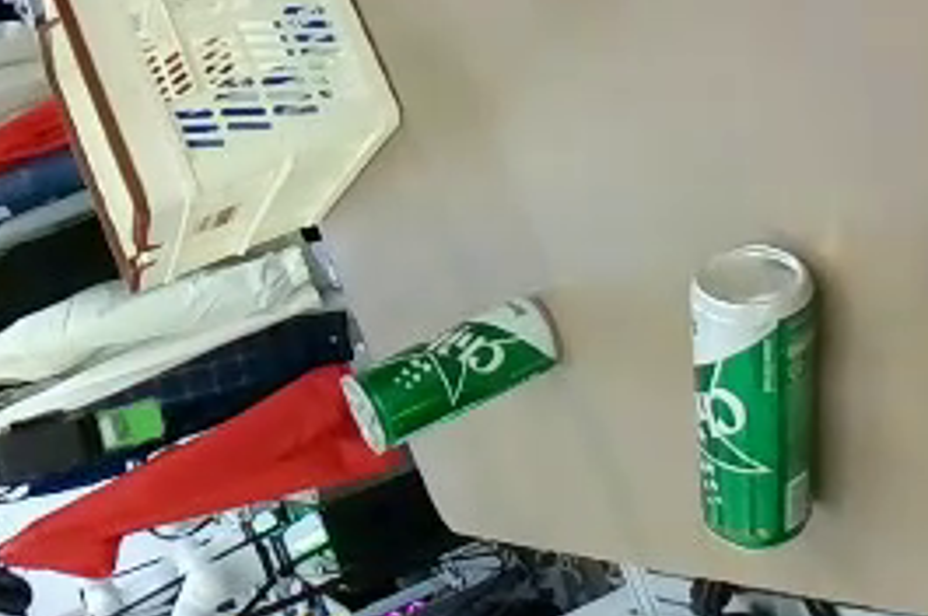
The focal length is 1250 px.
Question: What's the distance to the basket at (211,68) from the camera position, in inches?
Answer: 34.6 in

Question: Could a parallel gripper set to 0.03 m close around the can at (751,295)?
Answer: no

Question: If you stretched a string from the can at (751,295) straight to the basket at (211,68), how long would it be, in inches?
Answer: 19.1 in

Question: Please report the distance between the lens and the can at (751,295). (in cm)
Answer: 51.5 cm

